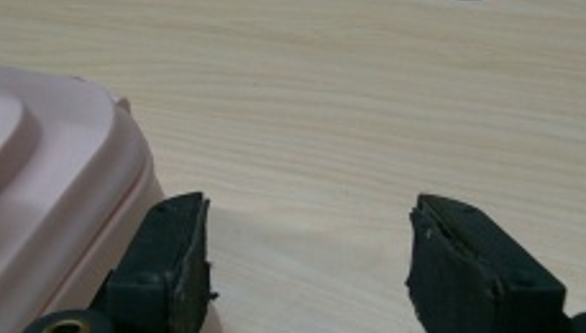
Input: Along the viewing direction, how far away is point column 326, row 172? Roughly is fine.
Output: roughly 33 cm
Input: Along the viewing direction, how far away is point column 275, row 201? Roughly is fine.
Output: roughly 32 cm
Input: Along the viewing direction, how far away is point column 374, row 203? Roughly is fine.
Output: roughly 31 cm
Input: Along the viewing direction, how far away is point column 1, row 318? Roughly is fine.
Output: roughly 13 cm
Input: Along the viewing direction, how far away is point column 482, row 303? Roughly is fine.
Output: roughly 8 cm
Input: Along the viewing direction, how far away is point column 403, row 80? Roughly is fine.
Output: roughly 38 cm
